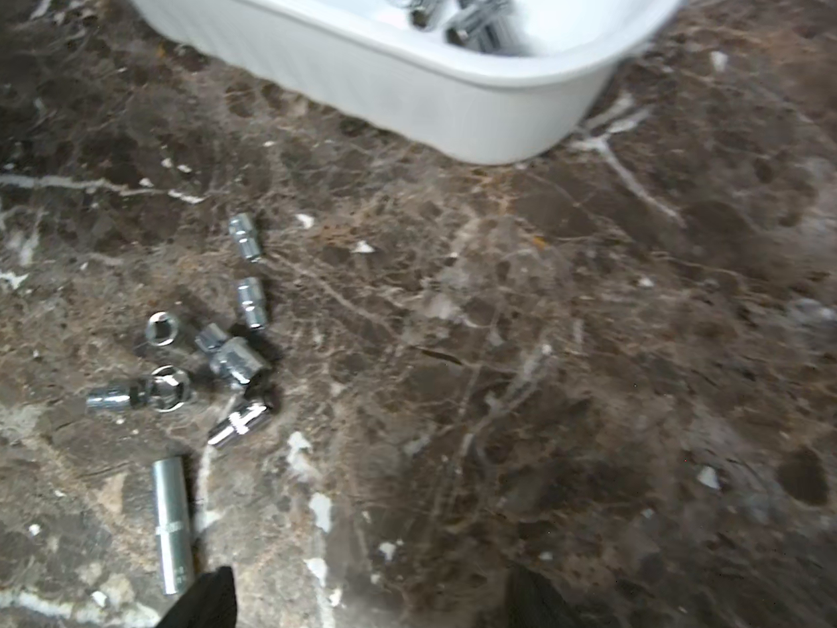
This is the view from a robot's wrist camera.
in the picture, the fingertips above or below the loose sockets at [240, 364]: below
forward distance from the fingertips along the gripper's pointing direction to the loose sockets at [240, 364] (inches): 3.3
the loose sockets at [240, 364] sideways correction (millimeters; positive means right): -48
